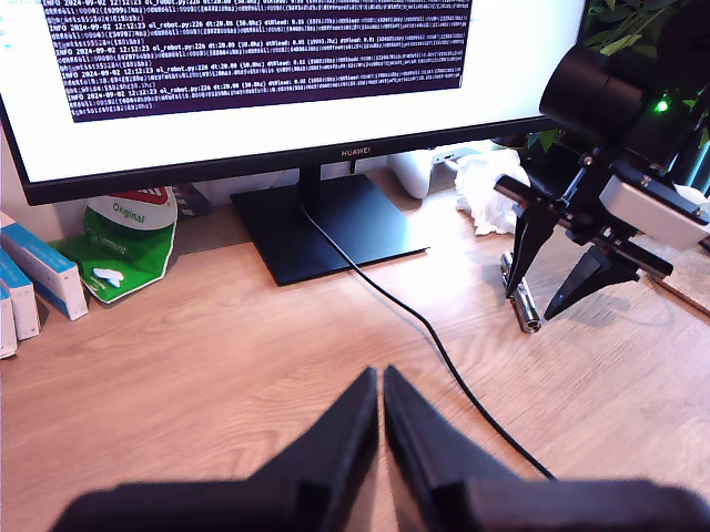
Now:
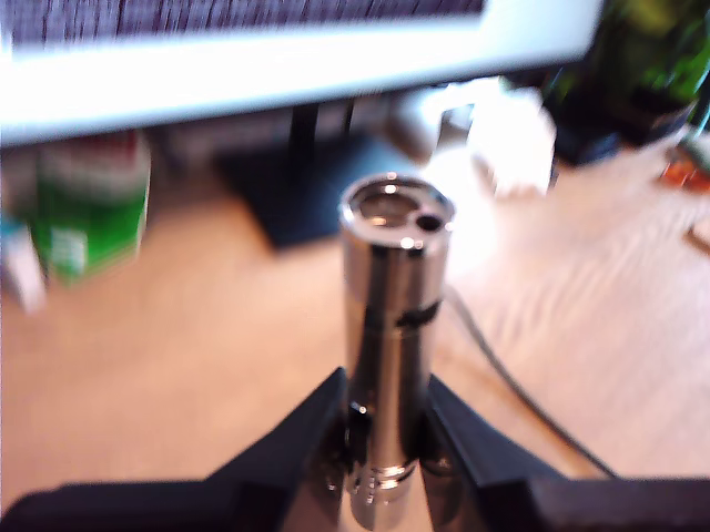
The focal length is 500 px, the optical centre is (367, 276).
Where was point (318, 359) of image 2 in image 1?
[305, 371]
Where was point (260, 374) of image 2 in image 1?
[255, 380]
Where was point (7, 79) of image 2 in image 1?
[69, 139]
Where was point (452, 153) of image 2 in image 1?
[440, 199]
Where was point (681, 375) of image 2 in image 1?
[621, 397]
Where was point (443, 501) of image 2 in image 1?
on the gripper
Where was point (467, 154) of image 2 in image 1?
[454, 199]
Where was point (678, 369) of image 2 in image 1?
[619, 393]
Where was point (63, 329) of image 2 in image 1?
[99, 338]
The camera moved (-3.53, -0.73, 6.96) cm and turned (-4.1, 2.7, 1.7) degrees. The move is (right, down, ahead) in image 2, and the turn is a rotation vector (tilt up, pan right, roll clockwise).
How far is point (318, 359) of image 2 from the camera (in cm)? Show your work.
Match in image 1: (305, 371)
Lens distortion: small
With the camera's turn undone = (305, 371) rotated by (4.1, -2.7, -1.7) degrees = (284, 337)
Parallax in x = 284 − 318 = -34 px
Pixels from centre = 284 − 367 = -83 px
Depth = (focal length × move right − pixels from centre × move ahead) / parallax = (500 × (-3.53) − (-83) × 6.96) / (-34) = (-1765 − (-577.68)) / (-34) = -1187.32 / (-34) = 34.9 cm
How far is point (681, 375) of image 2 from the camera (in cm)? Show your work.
Match in image 1: (621, 397)
Lens distortion: small
With the camera's turn undone = (621, 397) rotated by (4.1, -2.7, -1.7) degrees = (592, 351)
Parallax in x = 592 − 681 = -89 px
Pixels from centre = 592 − 367 = 225 px
Depth = (focal length × move right − pixels from centre × move ahead) / parallax = (500 × (-3.53) − 225 × 6.96) / (-89) = (-1765 − 1566) / (-89) = -3331 / (-89) = 37.4 cm
